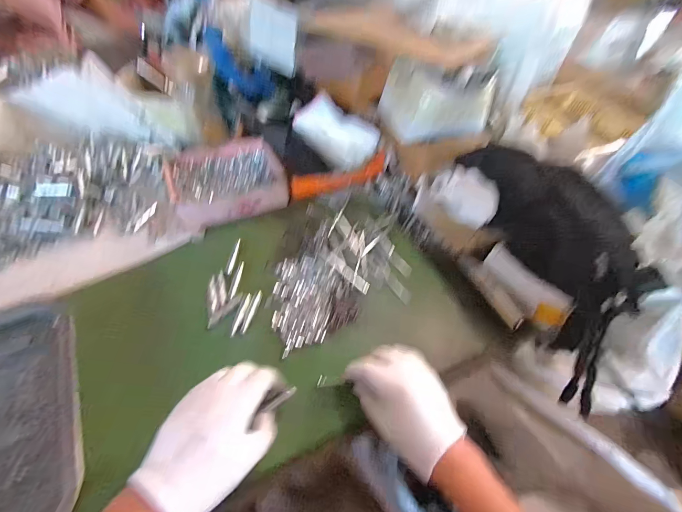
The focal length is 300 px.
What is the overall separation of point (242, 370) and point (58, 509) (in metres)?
0.178

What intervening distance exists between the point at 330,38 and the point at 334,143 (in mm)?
166

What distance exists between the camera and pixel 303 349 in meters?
0.379

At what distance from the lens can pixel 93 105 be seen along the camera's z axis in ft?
1.739

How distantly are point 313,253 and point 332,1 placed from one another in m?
0.448

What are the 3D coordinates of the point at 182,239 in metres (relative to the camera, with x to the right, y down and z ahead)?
(-0.245, -0.026, 0.466)

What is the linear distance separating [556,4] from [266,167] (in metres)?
1.286

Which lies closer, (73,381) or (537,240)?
(73,381)

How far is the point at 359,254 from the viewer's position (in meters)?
0.463

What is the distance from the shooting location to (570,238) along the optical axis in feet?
1.218

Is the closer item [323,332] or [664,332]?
[323,332]

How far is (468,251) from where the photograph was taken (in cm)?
45.8

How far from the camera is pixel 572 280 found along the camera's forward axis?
0.370 m

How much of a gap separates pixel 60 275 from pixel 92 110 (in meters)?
0.309

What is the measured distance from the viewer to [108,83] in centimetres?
52.8

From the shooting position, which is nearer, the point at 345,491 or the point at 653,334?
the point at 345,491

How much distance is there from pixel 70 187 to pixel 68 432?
0.382 m

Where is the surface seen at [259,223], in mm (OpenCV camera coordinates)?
(-132, -53, 489)

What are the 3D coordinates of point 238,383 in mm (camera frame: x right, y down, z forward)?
(-93, 116, 273)

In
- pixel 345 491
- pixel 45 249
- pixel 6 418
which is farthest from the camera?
pixel 45 249

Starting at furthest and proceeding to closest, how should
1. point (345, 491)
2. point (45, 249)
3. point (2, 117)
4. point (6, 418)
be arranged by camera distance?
point (2, 117)
point (45, 249)
point (345, 491)
point (6, 418)

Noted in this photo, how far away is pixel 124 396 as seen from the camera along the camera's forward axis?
333mm

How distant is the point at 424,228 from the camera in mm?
511
